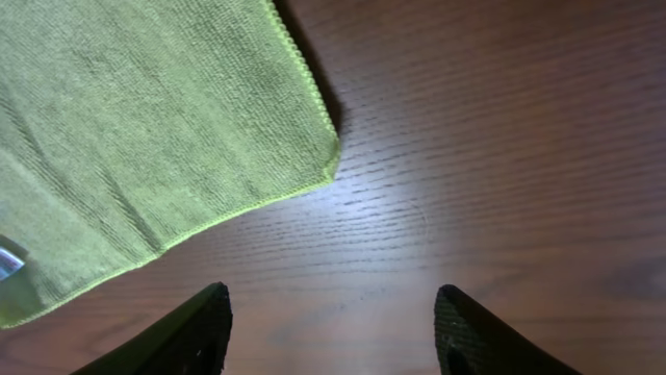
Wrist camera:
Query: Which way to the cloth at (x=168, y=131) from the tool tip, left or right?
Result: Left
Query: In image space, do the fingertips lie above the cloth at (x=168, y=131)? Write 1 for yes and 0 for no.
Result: 0
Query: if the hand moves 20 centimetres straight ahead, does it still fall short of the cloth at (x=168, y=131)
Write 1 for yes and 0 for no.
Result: 0
